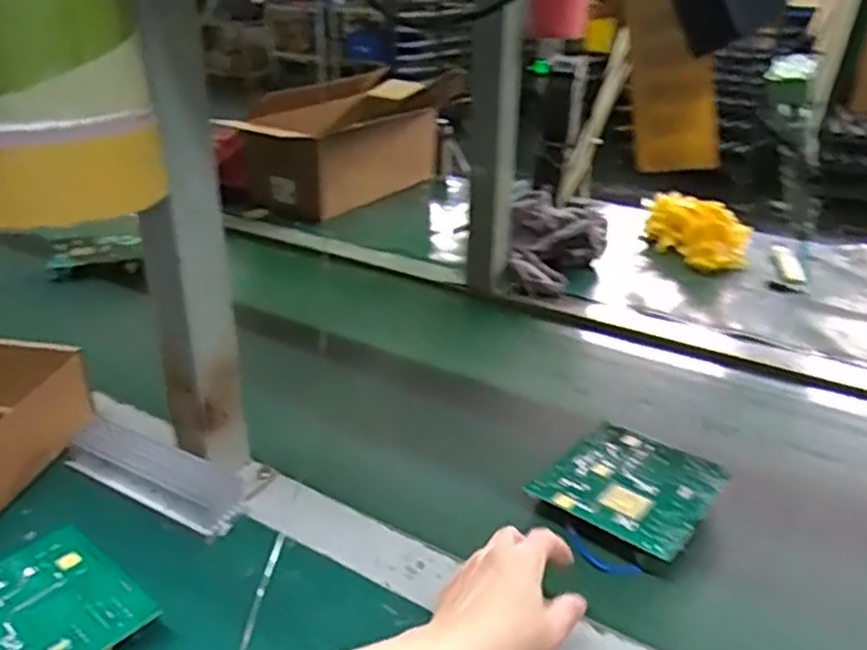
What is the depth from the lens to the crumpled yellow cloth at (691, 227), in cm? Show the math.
Edges: (644, 222), (748, 246)
Actual span across the view ~ 15.2 cm
Apparent span = sqrt((748 - 644)**2 + (246 - 222)**2) = 107 px
Focal length ~ 720 px
Depth = focal length * actual span / apparent span = 720 * 15.2 / 107 = 102.3 cm
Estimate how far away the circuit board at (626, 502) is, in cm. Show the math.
Edges: (524, 489), (728, 477)
Actual span across the view ~ 15.8 cm
Apparent span = sqrt((728 - 524)**2 + (489 - 477)**2) = 204 px
Depth = focal length * actual span / apparent span = 720 * 15.8 / 204 = 55.8 cm
